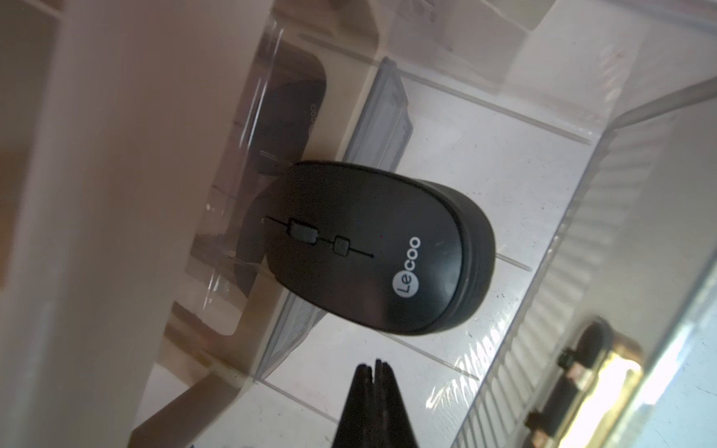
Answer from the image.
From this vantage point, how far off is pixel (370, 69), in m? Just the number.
0.131
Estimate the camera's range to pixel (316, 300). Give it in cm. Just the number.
11.3
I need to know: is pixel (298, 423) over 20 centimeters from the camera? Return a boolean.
true
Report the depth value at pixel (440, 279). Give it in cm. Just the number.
9.8
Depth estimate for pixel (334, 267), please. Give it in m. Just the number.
0.109
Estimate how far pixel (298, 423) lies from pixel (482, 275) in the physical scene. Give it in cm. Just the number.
33.8
